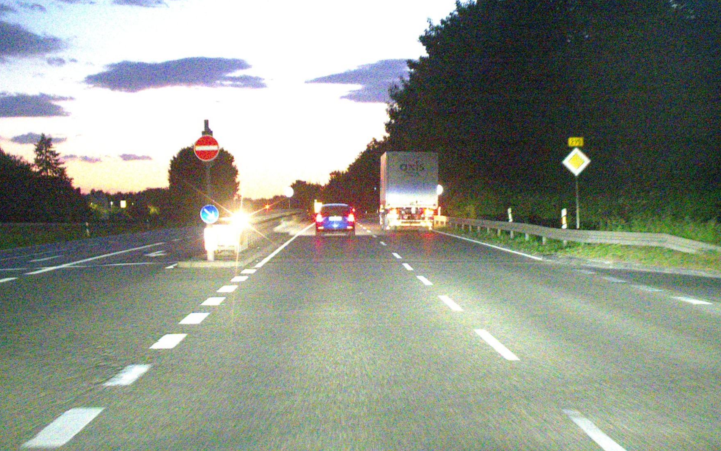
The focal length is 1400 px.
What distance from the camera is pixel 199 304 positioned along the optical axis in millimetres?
22448

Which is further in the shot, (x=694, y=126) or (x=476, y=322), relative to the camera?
(x=694, y=126)

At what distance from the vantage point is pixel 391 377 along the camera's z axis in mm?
13031

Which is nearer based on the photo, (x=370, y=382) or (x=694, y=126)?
(x=370, y=382)

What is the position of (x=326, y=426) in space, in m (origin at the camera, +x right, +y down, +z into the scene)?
(-0.25, 1.46, 10.22)

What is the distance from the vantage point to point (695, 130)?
121ft

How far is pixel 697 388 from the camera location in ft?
40.2

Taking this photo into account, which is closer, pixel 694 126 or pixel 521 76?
pixel 694 126

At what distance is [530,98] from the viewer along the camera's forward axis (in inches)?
2151

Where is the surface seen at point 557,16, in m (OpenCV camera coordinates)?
(8.03, -8.45, 57.12)

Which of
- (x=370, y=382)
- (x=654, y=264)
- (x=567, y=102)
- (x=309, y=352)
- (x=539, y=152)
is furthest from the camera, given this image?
(x=539, y=152)

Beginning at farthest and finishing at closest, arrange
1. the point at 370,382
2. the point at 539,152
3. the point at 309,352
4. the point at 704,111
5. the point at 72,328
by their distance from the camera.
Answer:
the point at 539,152, the point at 704,111, the point at 72,328, the point at 309,352, the point at 370,382

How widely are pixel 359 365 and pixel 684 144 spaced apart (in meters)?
26.1

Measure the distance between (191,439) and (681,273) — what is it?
71.7ft

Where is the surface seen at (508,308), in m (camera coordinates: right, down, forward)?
(2.30, 1.27, 21.70)

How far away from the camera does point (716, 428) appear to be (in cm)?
1020

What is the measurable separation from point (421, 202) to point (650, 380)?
54595mm

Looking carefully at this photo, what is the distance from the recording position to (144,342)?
16358mm

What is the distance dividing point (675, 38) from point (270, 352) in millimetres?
25228

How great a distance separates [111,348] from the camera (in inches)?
629

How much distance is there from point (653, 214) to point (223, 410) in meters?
31.5

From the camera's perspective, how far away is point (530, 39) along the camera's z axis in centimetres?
5543

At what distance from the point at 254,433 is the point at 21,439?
161 centimetres
